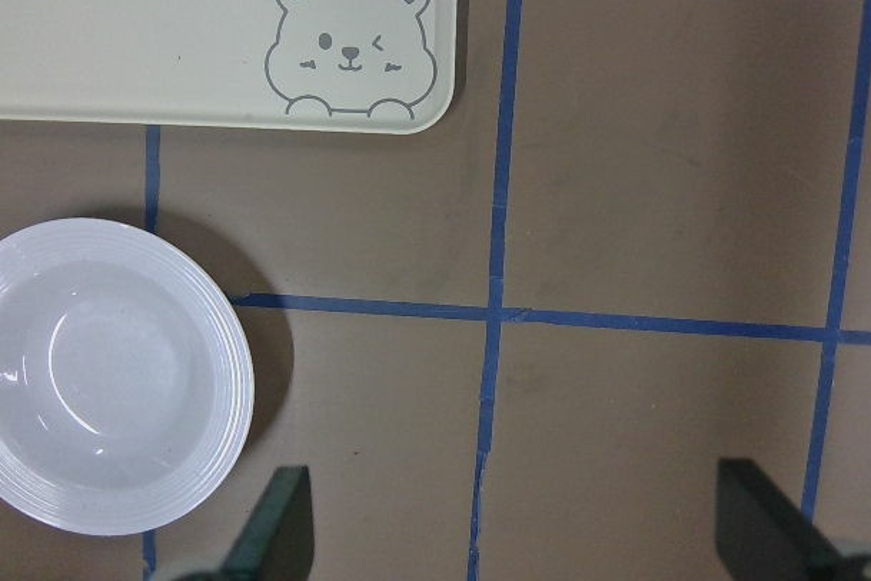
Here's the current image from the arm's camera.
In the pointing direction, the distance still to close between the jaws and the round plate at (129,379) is 12.1 inches.
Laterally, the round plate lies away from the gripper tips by 9.8 inches left.
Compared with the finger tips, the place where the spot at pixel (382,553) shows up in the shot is lower.
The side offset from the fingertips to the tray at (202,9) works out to 7.3 inches left.
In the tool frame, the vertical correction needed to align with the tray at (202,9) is 7.0 inches up.
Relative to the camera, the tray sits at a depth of 17.5 inches.
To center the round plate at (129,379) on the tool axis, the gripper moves 9.8 inches left and 3.1 inches down.
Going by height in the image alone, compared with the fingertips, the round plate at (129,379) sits higher.
